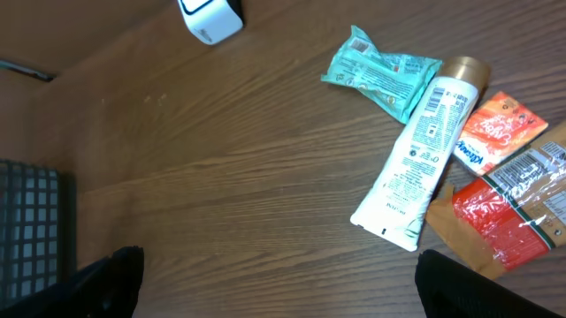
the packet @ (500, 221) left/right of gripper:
right
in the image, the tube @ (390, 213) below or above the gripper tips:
above
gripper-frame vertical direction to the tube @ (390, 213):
down
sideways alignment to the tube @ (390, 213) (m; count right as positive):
0.12
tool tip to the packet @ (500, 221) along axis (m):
0.14
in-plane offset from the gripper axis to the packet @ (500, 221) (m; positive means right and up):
(0.20, -0.09)
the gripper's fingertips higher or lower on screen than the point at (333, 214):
lower
